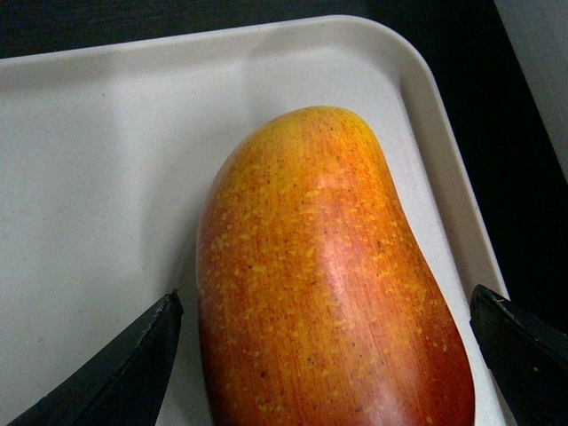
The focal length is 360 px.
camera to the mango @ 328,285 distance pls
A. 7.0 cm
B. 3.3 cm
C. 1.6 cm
A
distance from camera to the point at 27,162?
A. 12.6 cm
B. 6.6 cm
A
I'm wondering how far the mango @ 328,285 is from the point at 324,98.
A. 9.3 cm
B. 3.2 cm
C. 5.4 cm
A
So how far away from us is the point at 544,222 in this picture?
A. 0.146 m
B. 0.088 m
A
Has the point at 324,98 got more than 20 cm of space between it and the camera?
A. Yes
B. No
B
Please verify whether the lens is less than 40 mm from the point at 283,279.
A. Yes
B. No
B
